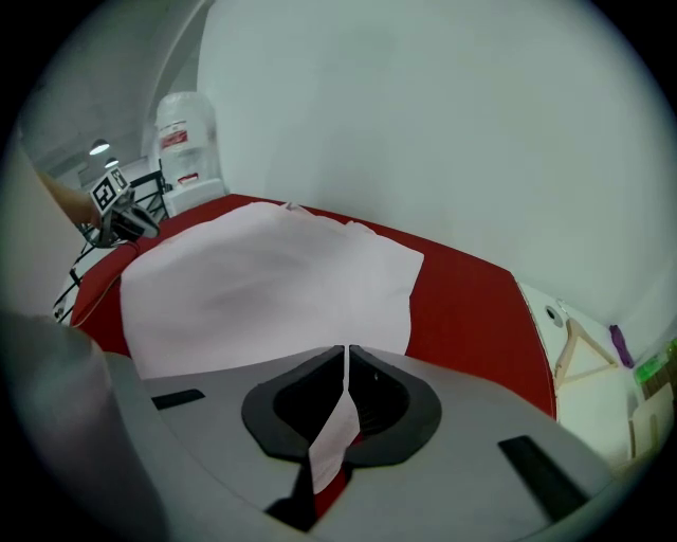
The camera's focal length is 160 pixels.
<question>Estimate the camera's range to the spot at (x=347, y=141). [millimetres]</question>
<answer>357 millimetres</answer>
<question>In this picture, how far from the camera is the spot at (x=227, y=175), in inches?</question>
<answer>25.0 inches</answer>
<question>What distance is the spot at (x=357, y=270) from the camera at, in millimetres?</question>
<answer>238 millimetres</answer>
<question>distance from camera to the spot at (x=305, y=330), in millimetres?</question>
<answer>164 millimetres</answer>
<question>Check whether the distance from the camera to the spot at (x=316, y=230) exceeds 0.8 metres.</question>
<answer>no</answer>
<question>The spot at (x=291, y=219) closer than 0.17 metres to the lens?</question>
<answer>no</answer>
